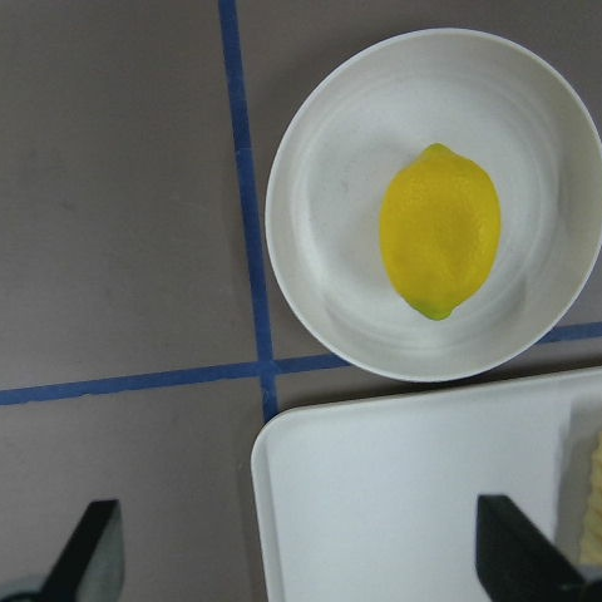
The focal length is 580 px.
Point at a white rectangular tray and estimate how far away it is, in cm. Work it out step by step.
Location: (368, 485)
Edges: (259, 523), (587, 477)
Apparent size = sqrt((587 - 259)^2 + (523 - 477)^2) = 331 px
Physical size: about 22.4 cm
Distance from the camera = focal length * physical size / apparent size = 580 * 22.4 / 331 = 39.3 cm
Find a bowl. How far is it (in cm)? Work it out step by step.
Location: (468, 90)
Edges: (310, 331), (562, 79)
Apparent size = sqrt((562 - 310)^2 + (331 - 79)^2) = 356 px
Physical size: about 19.7 cm
Distance from the camera = focal length * physical size / apparent size = 580 * 19.7 / 356 = 32.1 cm
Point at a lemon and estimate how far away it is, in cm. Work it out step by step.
Location: (440, 213)
Edges: (390, 279), (489, 180)
Apparent size = sqrt((489 - 390)^2 + (279 - 180)^2) = 140 px
Physical size: about 7.1 cm
Distance from the camera = focal length * physical size / apparent size = 580 * 7.1 / 140 = 29.4 cm
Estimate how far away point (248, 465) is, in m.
0.386
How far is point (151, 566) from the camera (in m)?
0.399
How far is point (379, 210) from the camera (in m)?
0.352
